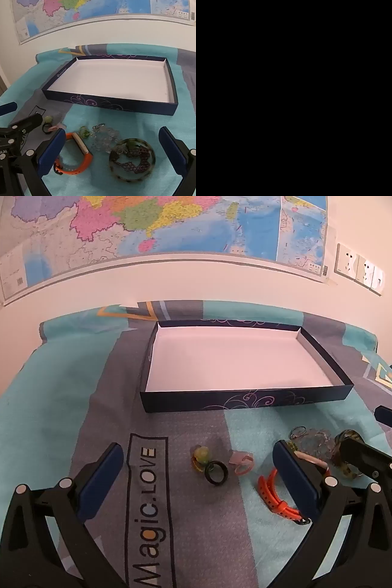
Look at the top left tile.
Determine the additional camera distance of the empty dark blue box at <111, 103> over the surface at <53, 150>.
About 11.9 centimetres.

The surface at <63, 181> or the orange wristband at <75, 156>, which one's closer?
The surface at <63, 181> is nearer the lens.

Does the surface at <150, 78> fall at a range of less than 60 centimetres from the camera? Reply YES or NO.
YES.

Which one is closer to the lens, the surface at <165, 136> or the surface at <69, 150>, in this image?
The surface at <165, 136>, by the look of it.

Camera distance of the surface at <106, 21>?
About 34.1 centimetres from the camera.

